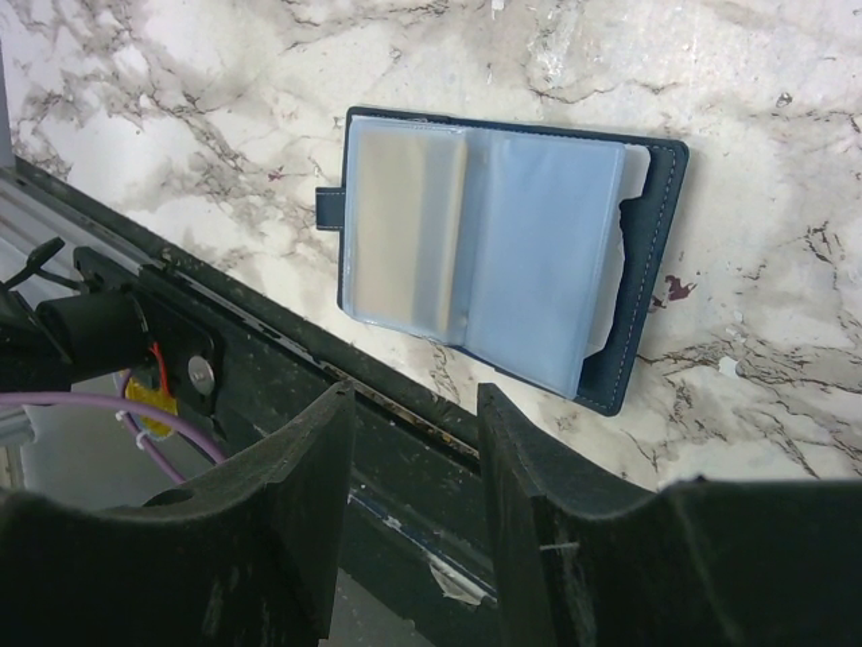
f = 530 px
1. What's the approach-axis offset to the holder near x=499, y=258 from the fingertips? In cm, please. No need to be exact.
8 centimeters
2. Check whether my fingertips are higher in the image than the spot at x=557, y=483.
yes
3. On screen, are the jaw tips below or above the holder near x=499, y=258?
below
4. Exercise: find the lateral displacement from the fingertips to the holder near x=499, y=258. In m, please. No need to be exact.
right by 0.03 meters
